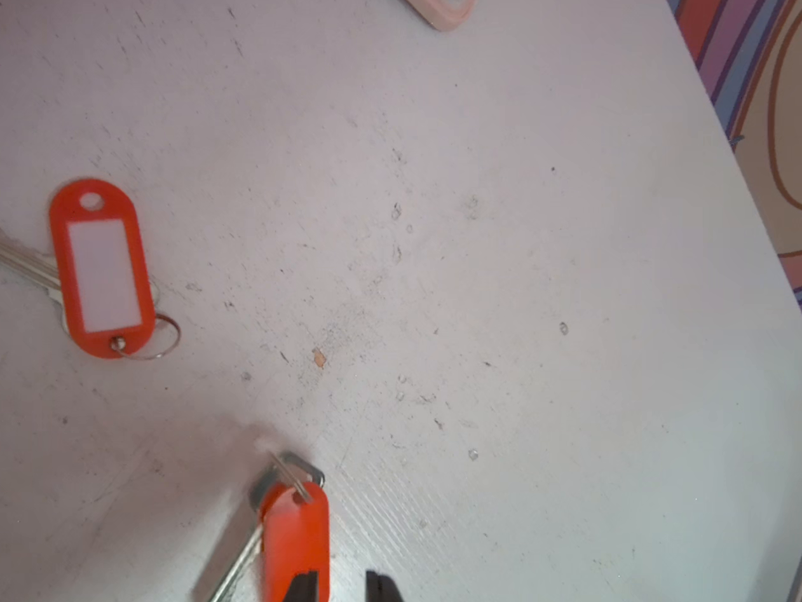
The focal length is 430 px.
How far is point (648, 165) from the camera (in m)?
0.245
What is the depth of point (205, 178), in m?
0.139
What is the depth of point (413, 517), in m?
0.162
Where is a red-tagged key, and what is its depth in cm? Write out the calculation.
Position in the image: (296, 522)
Endpoints: (264, 553), (329, 552)
Apparent span = √((329 - 264)² + (553 - 552)²) = 65 px
True span ≈ 2.0 cm
Depth = focal length × true span / apparent span = 430 × 2.0 / 65 = 13.2 cm
